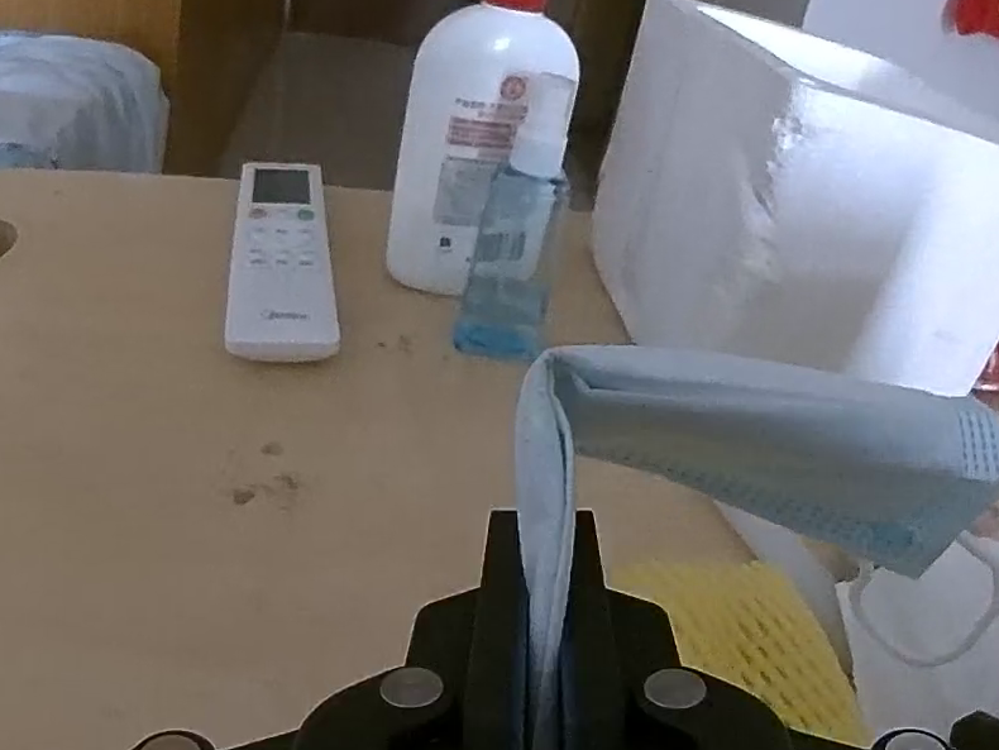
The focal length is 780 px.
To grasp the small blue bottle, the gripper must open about 33 millimetres.
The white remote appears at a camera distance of 341 millimetres.
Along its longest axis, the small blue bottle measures 128 millimetres.
